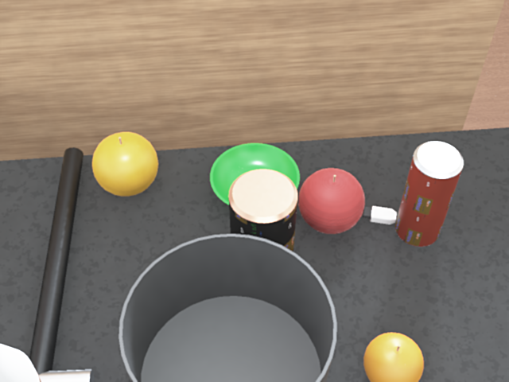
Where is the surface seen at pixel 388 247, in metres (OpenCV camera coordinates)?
(0.160, 0.068, 0.837)

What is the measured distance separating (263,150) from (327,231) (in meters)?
0.155

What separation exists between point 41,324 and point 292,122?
72.5 cm

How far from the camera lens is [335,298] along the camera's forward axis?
793 millimetres

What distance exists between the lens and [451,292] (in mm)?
798

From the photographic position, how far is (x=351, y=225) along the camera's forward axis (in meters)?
0.820

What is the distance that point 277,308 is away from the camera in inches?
30.73

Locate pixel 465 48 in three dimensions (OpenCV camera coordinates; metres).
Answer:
(0.374, -0.252, 1.241)

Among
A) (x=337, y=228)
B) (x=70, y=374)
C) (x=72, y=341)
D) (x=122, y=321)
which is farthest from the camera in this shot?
(x=337, y=228)

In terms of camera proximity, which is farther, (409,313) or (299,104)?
(299,104)

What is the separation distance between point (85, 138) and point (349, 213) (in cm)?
69.0

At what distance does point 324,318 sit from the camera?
689 millimetres

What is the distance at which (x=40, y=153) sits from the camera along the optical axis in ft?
4.421

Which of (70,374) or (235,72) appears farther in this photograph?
(235,72)

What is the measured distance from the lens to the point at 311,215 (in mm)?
811

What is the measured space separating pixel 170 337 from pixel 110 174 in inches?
8.29

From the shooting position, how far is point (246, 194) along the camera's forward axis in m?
0.747

